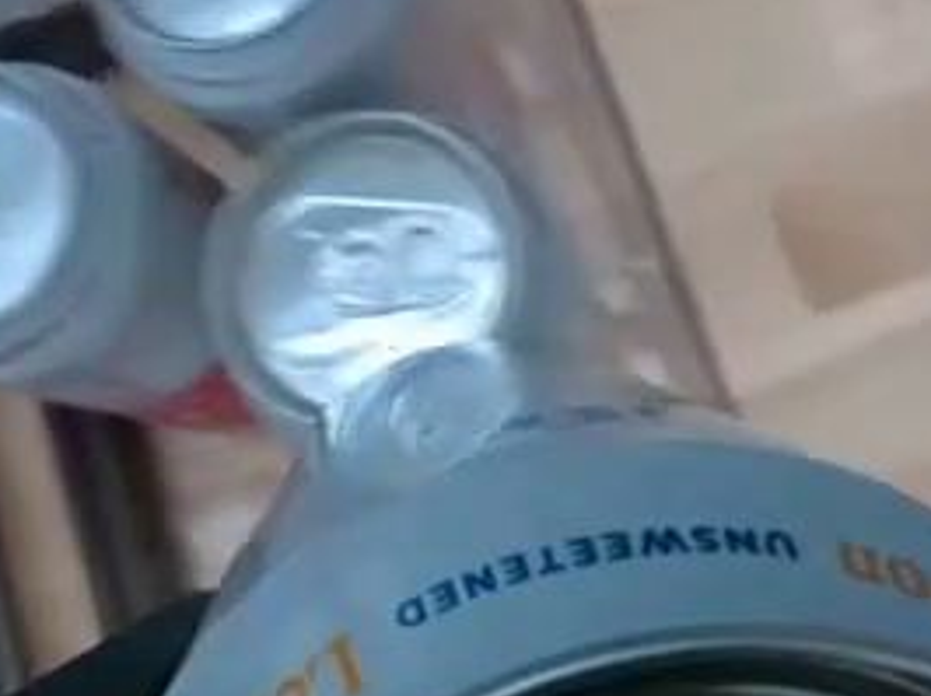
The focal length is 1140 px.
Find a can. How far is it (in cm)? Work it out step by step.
Pixel: (15, 218)
Edges: (19, 386), (82, 81)
Apparent span = √((82 − 19)² + (386 − 81)²) = 311 px
Physical span ≈ 6.2 cm
Depth = focal length × physical span ÷ apparent span = 1140 × 6.2 ÷ 311 = 22.7 cm
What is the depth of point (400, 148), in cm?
20.1
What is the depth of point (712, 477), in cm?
7.3
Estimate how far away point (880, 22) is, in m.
0.293
